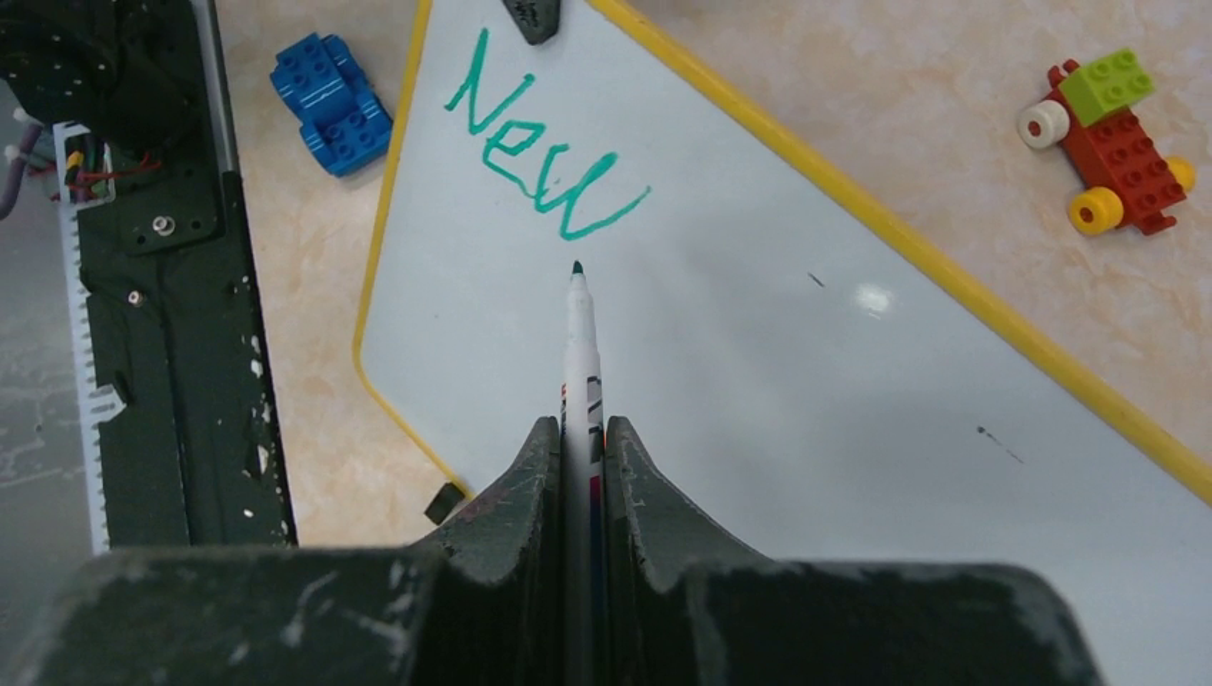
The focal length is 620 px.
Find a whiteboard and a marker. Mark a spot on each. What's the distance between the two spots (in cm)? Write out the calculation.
Whiteboard: at (869, 435), depth ≈ 19.8 cm
Marker: at (582, 435), depth ≈ 12.4 cm
Difference in the image plane ≈ 9.0 cm
Depth difference = 19.8 - 12.4 = 7.4 cm
Distance = √(difference in the image plane² + depth difference²) = √(9.0² + 7.4²) = 11.7 cm
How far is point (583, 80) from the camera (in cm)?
20.2
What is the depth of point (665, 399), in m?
0.243
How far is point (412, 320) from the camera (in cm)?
32.3
